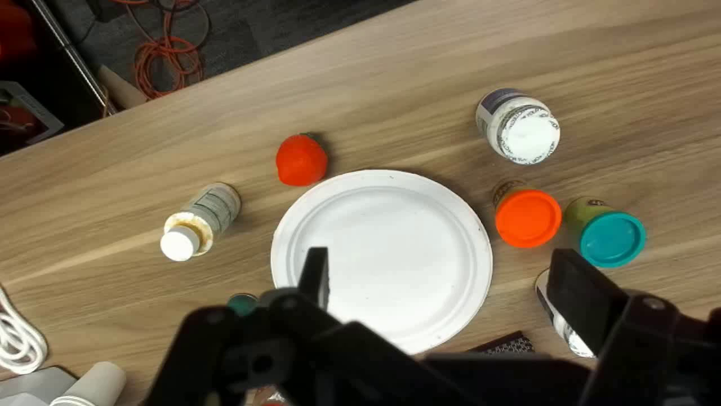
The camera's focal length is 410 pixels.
The real-world width of the white bottle @ [516, 123] is close to 2 inches.
The distance from the camera to the plate is 16 inches.
